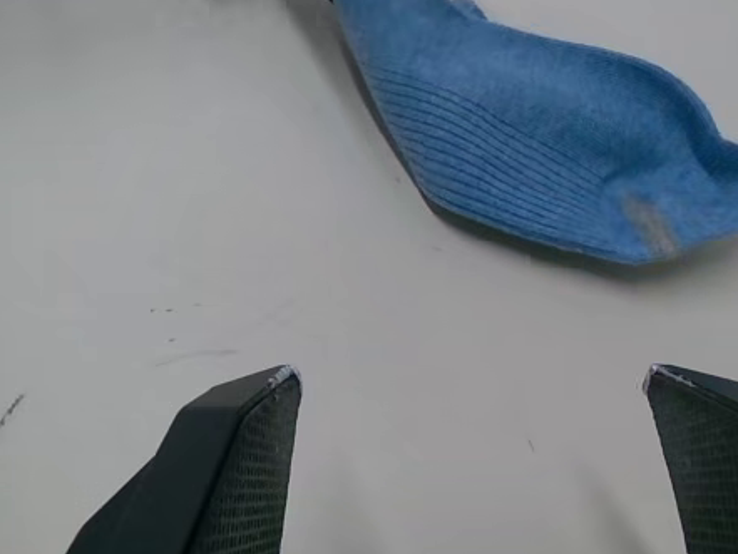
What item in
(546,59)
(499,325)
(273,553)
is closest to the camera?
(273,553)

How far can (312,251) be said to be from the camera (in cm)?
20.3

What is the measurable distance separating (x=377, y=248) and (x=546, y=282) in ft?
0.173

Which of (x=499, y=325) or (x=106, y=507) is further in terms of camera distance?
(x=499, y=325)

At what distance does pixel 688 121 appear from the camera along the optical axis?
8.21 inches

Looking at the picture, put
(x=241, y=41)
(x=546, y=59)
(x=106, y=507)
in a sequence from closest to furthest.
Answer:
(x=106, y=507), (x=546, y=59), (x=241, y=41)

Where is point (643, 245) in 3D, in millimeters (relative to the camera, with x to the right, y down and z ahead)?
(83, -10, 192)

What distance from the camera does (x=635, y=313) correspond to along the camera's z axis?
0.190 meters

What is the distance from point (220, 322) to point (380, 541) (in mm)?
77

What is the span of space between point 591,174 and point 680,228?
3.4 cm

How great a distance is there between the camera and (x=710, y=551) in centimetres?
7.8

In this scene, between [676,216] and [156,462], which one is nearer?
[156,462]

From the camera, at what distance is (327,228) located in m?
0.209

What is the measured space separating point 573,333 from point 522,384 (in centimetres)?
2.4

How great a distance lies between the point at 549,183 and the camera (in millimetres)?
207

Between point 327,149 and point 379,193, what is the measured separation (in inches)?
1.07

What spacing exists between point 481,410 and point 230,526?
108mm

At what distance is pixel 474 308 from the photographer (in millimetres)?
190

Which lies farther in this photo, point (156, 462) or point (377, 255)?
point (377, 255)

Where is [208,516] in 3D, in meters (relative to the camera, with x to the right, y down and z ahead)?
(-0.016, 0.024, 0.064)

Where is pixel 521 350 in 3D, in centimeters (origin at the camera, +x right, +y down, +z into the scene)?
(4.3, 2.1, 18.1)

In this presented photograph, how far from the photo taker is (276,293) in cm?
19.2

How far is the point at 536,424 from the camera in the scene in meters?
0.165
